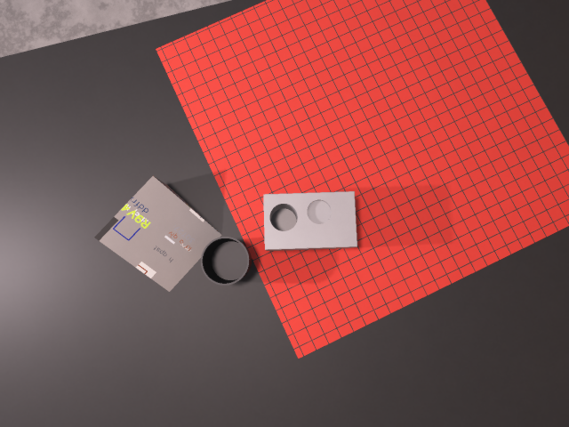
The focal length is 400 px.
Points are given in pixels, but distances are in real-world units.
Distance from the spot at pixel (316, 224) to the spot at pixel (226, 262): 114 mm
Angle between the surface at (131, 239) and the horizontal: 29°
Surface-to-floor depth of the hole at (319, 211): 4 mm
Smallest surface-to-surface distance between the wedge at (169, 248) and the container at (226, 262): 6 mm
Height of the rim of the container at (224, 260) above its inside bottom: 46 mm
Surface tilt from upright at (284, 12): 90°
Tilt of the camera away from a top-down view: 7°
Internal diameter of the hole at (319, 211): 25 mm
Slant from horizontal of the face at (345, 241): 0°
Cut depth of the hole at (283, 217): 40 mm
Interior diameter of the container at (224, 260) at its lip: 45 mm
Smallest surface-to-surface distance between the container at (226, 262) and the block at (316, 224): 17 mm
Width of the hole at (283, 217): 28 mm
